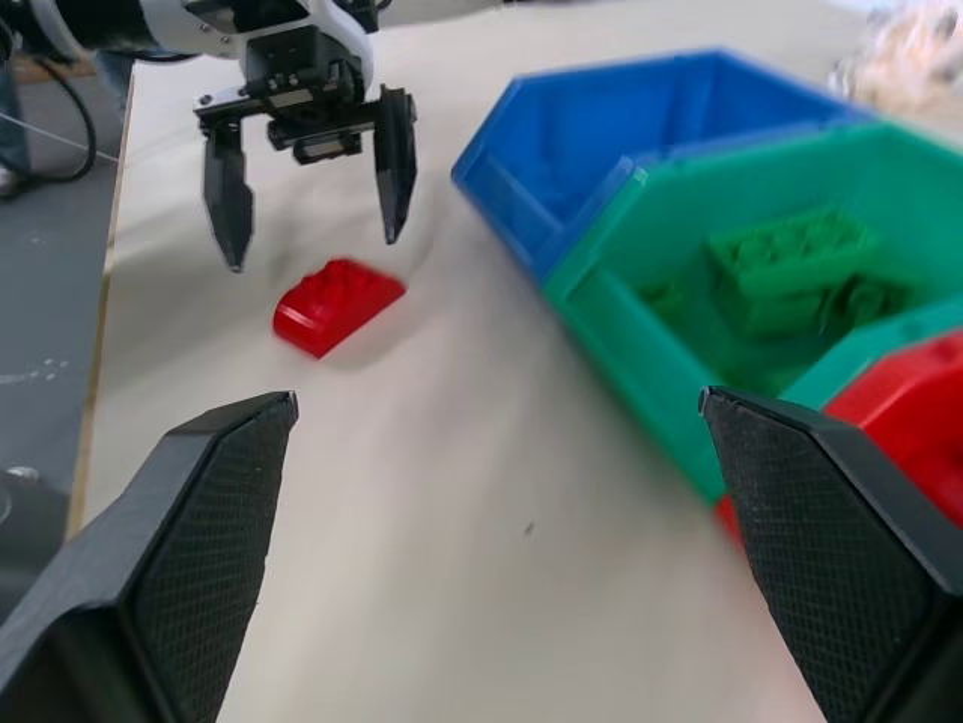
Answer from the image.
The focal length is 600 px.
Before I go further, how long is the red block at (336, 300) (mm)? 54mm
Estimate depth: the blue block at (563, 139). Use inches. 13.2in
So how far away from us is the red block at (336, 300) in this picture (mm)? 273mm
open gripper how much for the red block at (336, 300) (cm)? 3.3cm
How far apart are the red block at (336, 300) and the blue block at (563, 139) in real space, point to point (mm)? 162mm
